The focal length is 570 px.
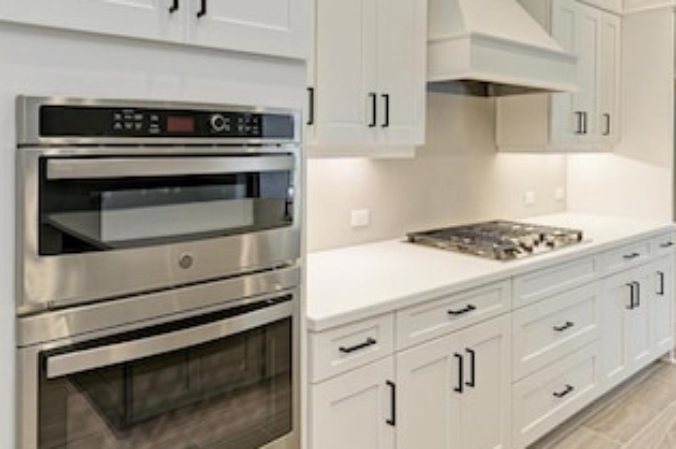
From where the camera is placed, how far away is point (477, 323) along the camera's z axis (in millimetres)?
2433

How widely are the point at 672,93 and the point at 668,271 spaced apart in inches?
45.4

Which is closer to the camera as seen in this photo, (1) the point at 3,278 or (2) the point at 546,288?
(1) the point at 3,278

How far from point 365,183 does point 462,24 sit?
85 cm

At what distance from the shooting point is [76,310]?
1.15 meters

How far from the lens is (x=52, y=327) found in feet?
3.68

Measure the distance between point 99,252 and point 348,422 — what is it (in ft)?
3.53

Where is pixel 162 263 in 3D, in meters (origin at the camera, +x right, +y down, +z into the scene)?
(-0.41, 0.09, 1.29)

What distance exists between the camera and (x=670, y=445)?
10.8ft

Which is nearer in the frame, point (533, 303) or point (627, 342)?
point (533, 303)

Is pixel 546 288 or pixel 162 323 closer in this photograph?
pixel 162 323

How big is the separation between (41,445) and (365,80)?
1648 millimetres

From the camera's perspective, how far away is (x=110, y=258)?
3.92 ft

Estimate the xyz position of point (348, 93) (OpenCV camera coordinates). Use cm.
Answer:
(3, -51, 218)

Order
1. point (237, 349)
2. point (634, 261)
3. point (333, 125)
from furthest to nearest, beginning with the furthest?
point (634, 261) > point (333, 125) > point (237, 349)

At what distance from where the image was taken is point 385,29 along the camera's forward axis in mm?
2281

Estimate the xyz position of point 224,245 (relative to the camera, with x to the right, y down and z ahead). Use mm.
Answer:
(-290, 50, 1421)

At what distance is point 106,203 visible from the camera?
3.87 ft

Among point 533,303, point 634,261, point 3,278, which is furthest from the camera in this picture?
point 634,261

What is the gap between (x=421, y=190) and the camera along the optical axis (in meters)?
3.18

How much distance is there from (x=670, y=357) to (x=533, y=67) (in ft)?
8.24

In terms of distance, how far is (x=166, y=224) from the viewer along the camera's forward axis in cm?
130

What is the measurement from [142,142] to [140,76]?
16cm
